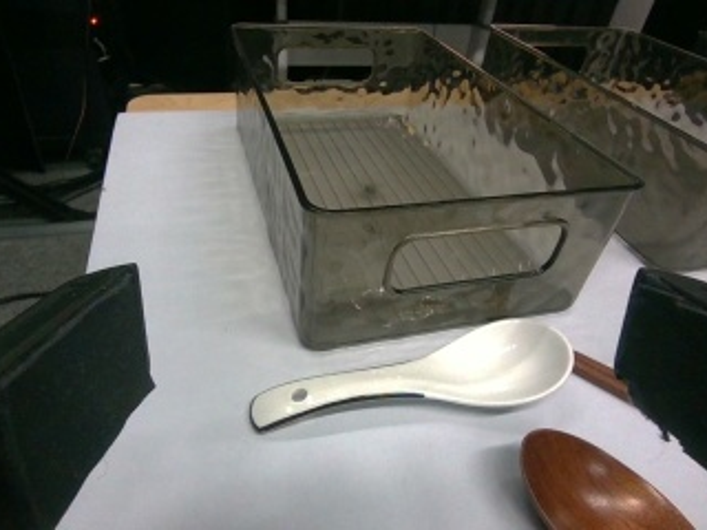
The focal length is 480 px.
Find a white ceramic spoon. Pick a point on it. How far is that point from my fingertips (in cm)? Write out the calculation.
Where the fingertips would meet: at (376, 297), depth ≈ 11.4 cm
White ceramic spoon: at (442, 376), depth ≈ 20.1 cm
Ahead = object depth − fingertip depth = 20.1 − 11.4 = 8.7 cm
Right of the fingertips ≈ 3.5 cm
Down from the fingertips ≈ 3.9 cm
Straight-line distance = √(ahead² + right² + down²) = √(8.7² + 3.5² + 3.9²) = 10.2 cm
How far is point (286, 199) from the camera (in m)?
0.21
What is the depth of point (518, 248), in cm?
29.2
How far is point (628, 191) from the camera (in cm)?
20.6
